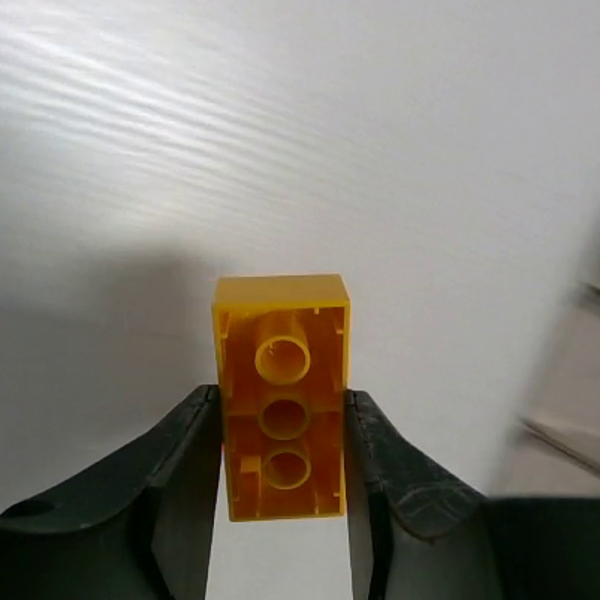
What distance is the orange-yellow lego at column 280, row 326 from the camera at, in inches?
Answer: 5.2 in
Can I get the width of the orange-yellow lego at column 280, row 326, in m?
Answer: 0.028 m
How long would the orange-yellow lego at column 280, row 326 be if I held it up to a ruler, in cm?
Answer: 6.2 cm
